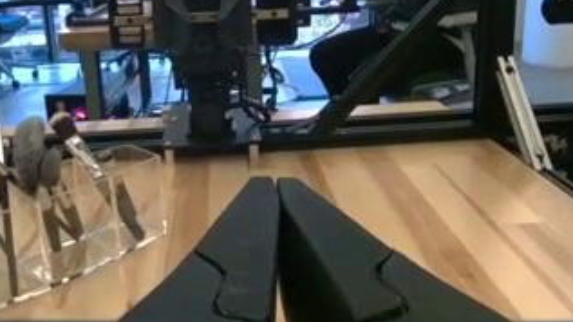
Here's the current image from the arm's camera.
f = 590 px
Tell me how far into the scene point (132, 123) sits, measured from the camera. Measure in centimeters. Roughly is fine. 86 cm
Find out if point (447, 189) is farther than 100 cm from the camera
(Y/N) N
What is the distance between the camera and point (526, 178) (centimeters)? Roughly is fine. 68 cm
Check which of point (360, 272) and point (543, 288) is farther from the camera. point (543, 288)
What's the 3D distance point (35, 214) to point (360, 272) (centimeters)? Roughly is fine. 45 cm
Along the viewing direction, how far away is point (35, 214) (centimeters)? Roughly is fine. 46 cm
